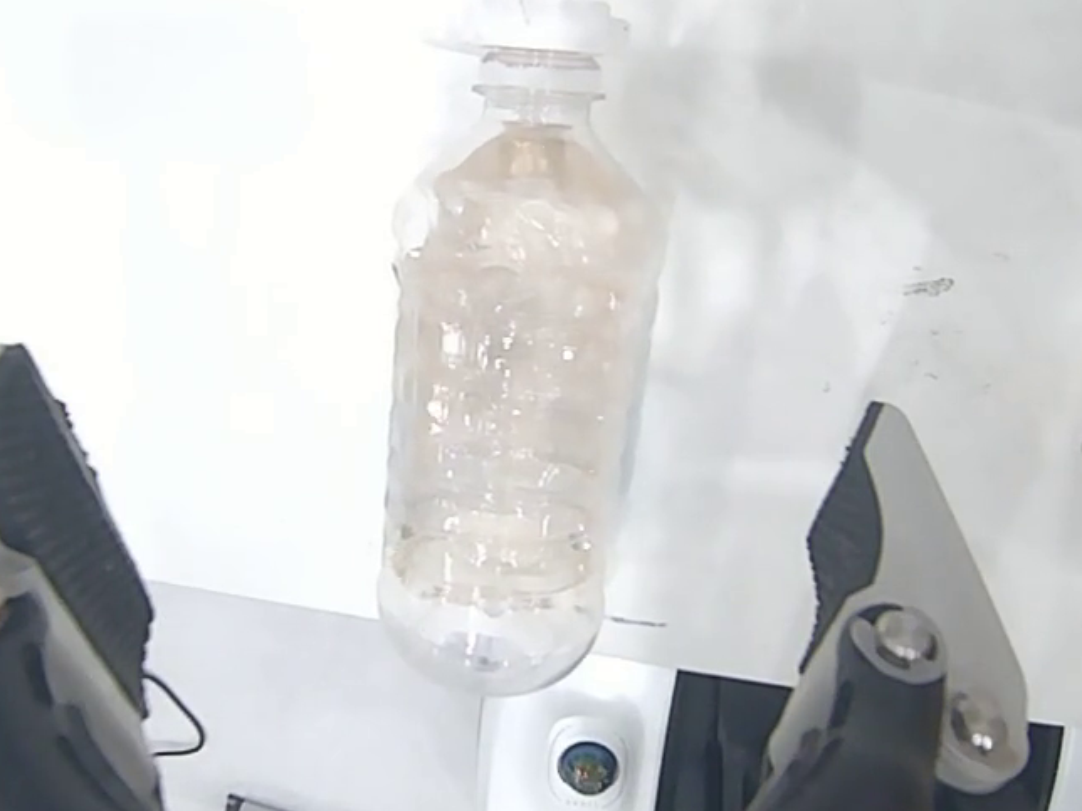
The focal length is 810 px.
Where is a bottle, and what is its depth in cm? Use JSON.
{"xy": [530, 249], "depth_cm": 18.1}
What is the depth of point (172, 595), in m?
1.13
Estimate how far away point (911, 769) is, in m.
0.07
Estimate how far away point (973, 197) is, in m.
0.21
